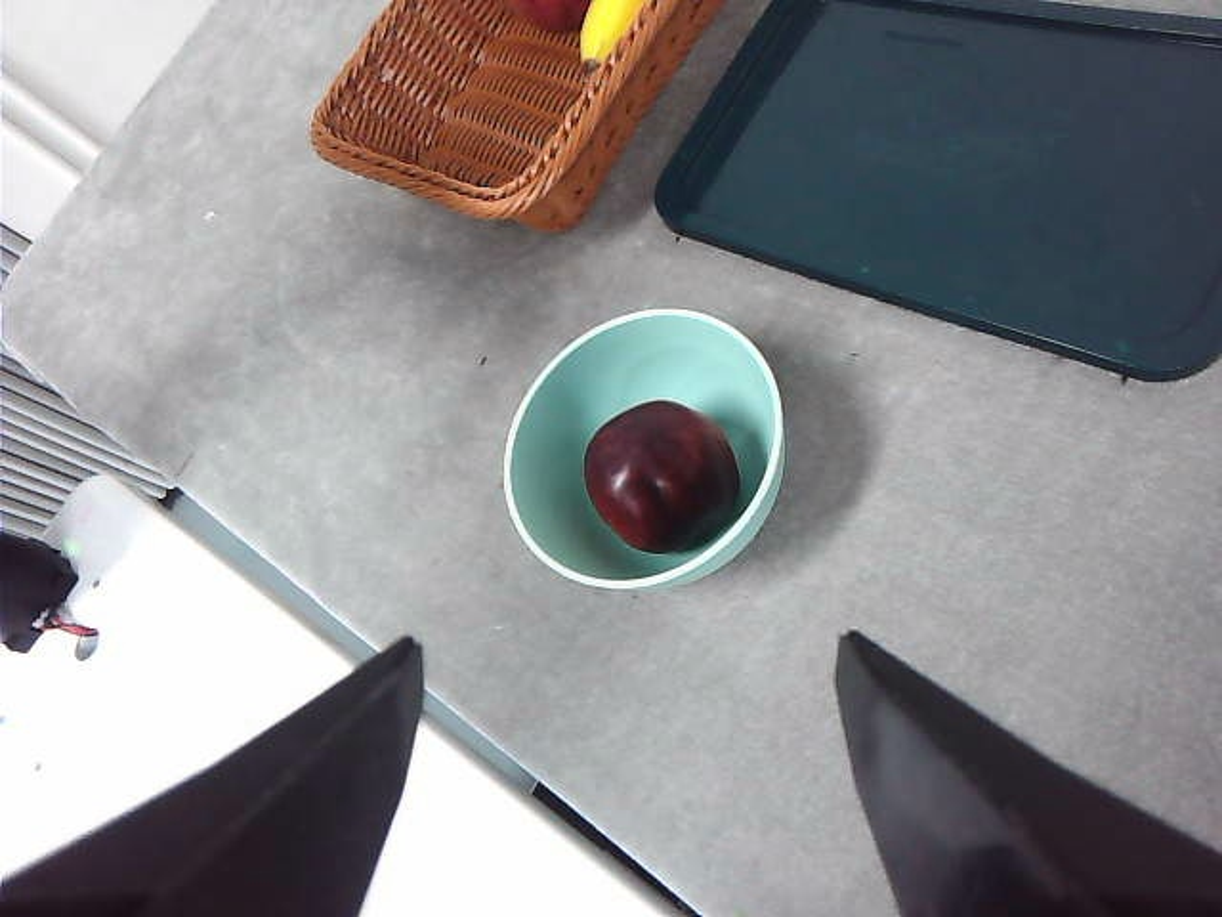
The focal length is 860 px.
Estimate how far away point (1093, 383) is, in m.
0.332
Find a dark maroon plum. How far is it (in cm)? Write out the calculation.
Position in the image: (659, 459)
Opposite edges: (597, 511), (729, 445)
Size in pixels = √((729 − 597)² + (511 − 445)²) = 148 px
Physical size ≈ 5.9 cm
Depth = focal length × physical size ÷ size in pixels = 860 × 5.9 ÷ 148 = 34.3 cm
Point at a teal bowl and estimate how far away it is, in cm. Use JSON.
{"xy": [673, 354], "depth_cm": 36.1}
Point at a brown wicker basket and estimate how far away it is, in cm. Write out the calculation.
Position in the image: (472, 109)
Opposite edges: (316, 115), (642, 115)
Size in pixels = 642 − 316 = 326 px
Physical size ≈ 19.1 cm
Depth = focal length × physical size ÷ size in pixels = 860 × 19.1 ÷ 326 = 50.4 cm
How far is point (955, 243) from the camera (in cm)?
37.4
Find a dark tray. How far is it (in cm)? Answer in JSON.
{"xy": [990, 167], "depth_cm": 38.2}
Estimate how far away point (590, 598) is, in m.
0.385
